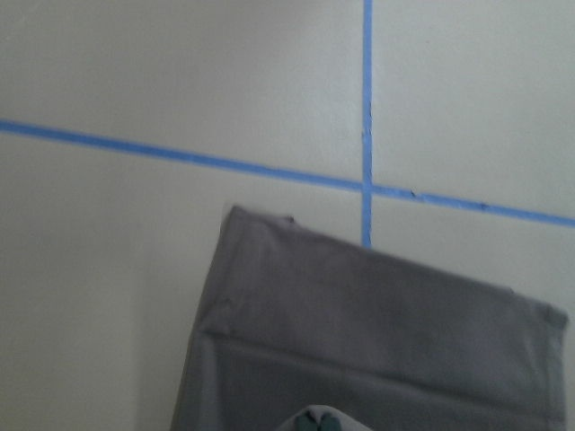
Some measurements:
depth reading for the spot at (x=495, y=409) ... 37.3 cm
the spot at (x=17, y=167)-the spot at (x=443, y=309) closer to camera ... the spot at (x=17, y=167)
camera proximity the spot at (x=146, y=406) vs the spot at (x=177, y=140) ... the spot at (x=146, y=406)
